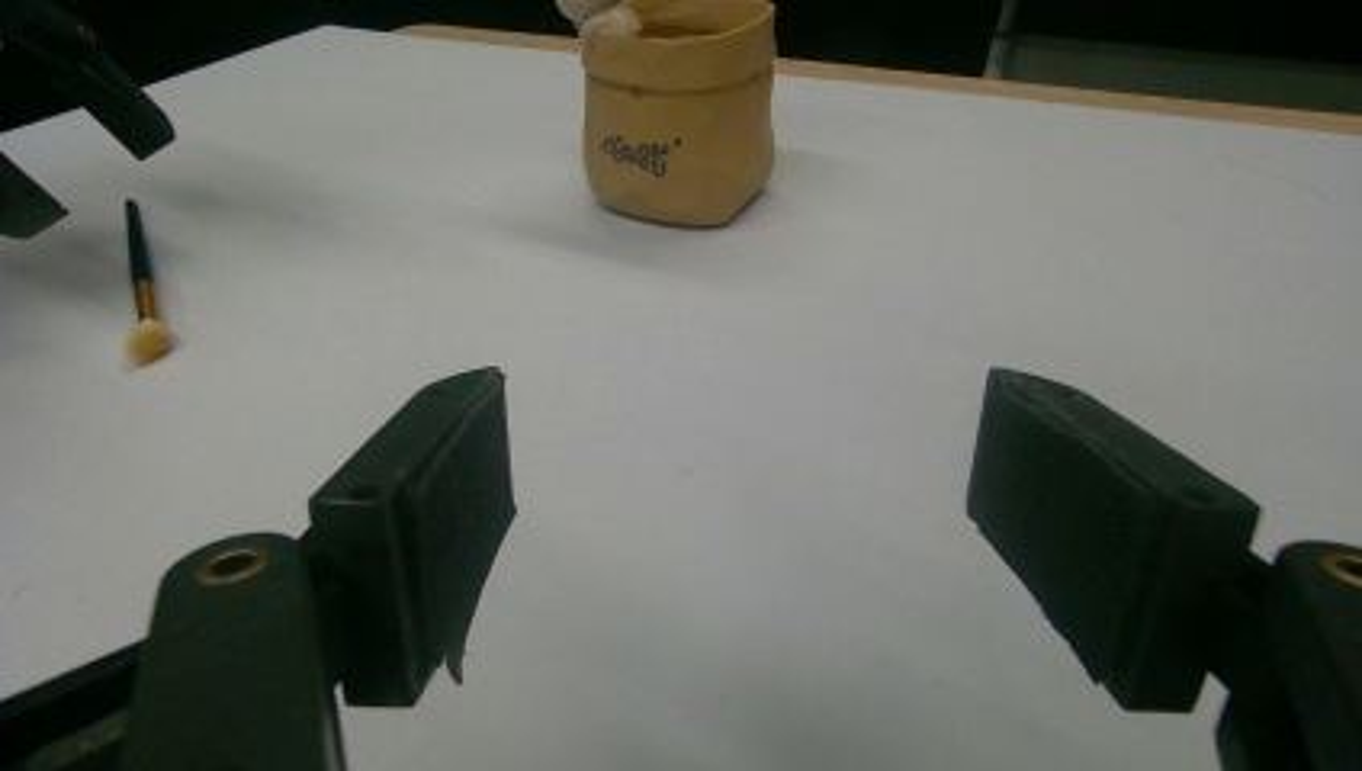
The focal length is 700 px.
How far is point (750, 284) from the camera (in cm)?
26.6
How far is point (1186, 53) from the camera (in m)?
1.33
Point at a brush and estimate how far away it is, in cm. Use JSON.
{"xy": [142, 290], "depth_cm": 28.1}
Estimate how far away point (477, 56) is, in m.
0.53
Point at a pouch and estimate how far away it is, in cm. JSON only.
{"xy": [679, 110], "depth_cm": 26.4}
